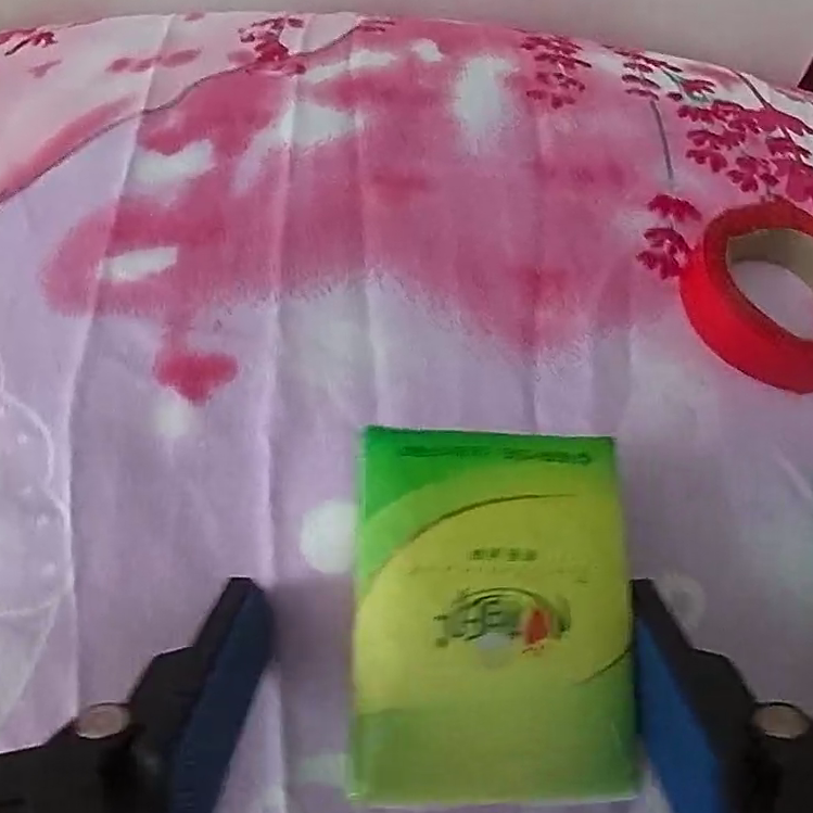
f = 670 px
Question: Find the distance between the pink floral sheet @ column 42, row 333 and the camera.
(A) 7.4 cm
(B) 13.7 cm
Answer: B

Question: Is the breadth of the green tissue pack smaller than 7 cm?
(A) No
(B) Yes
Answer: B

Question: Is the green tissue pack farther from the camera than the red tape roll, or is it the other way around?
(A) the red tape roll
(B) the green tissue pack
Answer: A

